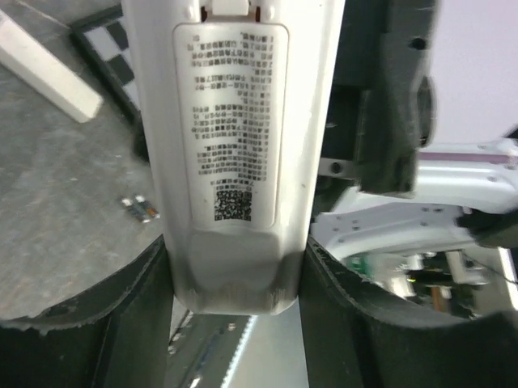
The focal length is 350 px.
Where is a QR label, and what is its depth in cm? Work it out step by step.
Pixel: (234, 200)
Endpoints: (214, 205), (251, 205)
Size in pixels = 251 - 214 = 37 px
True size ~ 1.0 cm
Depth = focal length * true size / size in pixels = 350 * 1.0 / 37 = 9.5 cm
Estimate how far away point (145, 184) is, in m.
0.46
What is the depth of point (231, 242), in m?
0.11
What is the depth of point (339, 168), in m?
0.19
